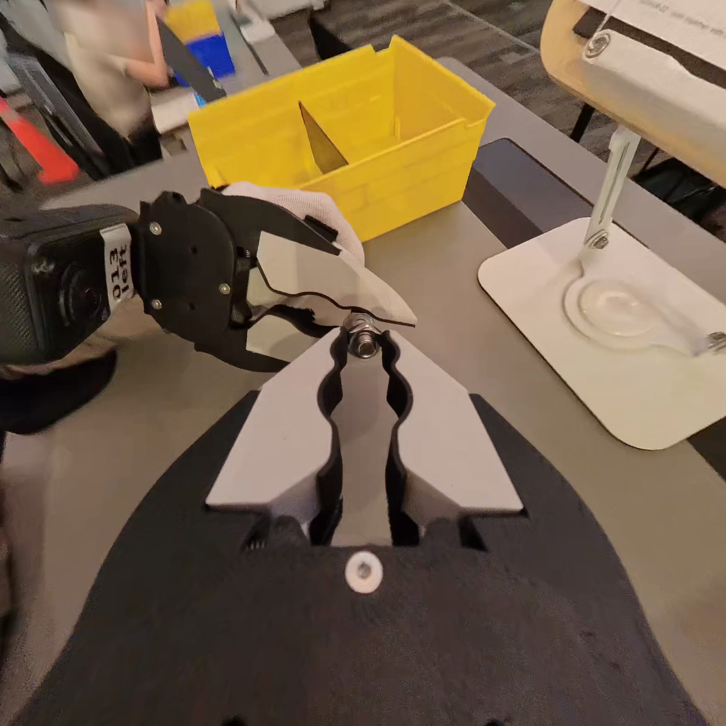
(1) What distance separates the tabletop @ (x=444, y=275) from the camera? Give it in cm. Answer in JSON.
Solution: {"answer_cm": 34.0}
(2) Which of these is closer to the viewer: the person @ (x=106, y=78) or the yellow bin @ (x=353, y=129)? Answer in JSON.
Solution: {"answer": "yellow bin"}
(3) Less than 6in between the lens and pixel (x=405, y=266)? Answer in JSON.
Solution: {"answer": false}
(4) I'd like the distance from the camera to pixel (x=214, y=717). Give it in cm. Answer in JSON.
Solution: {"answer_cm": 3.6}
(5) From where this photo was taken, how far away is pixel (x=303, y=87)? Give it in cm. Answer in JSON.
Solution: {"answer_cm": 38.4}
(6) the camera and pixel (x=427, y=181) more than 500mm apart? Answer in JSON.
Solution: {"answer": false}
